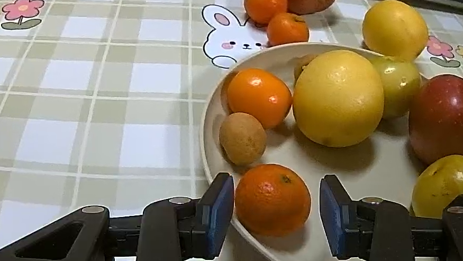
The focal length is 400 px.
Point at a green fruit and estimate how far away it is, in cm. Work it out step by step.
Location: (398, 79)
Edges: (393, 58), (405, 113)
Size in pixels = sqrt((405 - 393)**2 + (113 - 58)**2) = 56 px
Actual size ~ 3.9 cm
Distance from the camera = focal length * actual size / size in pixels = 400 * 3.9 / 56 = 27.9 cm
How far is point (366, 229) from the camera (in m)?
0.105
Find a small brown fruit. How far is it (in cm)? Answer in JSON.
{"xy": [243, 138], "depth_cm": 20.9}
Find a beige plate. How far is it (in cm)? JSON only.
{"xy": [335, 156], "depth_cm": 24.0}
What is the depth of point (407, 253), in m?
0.077
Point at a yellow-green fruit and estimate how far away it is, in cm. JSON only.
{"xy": [450, 185], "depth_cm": 18.5}
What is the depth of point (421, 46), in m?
0.318
